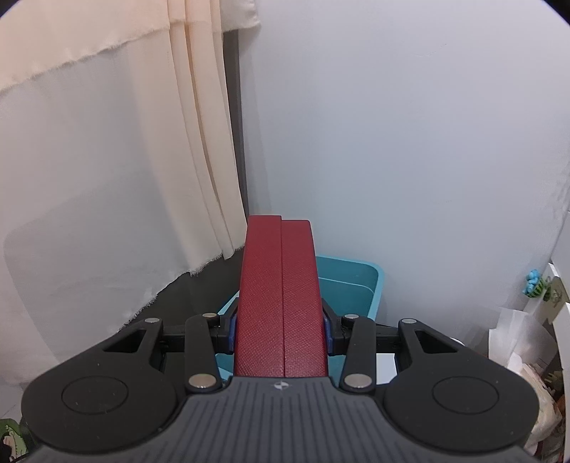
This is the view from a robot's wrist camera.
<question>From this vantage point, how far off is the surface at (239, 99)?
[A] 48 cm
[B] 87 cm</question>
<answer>A</answer>
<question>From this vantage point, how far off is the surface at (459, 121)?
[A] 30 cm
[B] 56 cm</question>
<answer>A</answer>
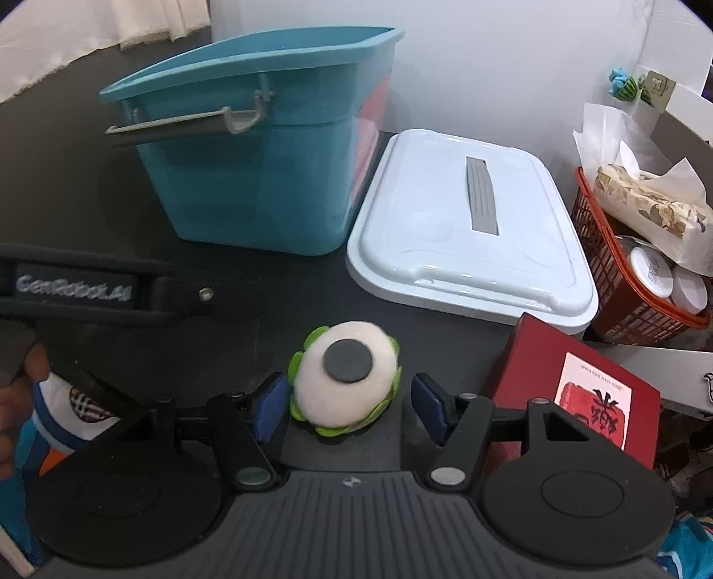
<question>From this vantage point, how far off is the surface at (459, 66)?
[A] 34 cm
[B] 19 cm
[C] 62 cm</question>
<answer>A</answer>
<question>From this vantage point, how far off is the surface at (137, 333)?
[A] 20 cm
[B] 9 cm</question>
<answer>A</answer>
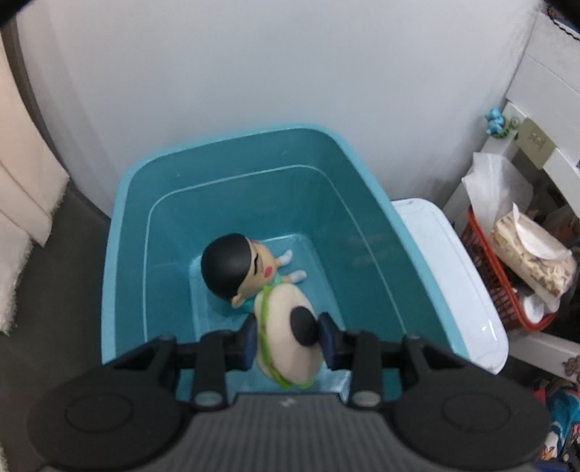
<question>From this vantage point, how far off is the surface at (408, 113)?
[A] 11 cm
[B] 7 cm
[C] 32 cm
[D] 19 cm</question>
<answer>C</answer>
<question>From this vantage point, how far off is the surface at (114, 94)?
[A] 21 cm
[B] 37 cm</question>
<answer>A</answer>
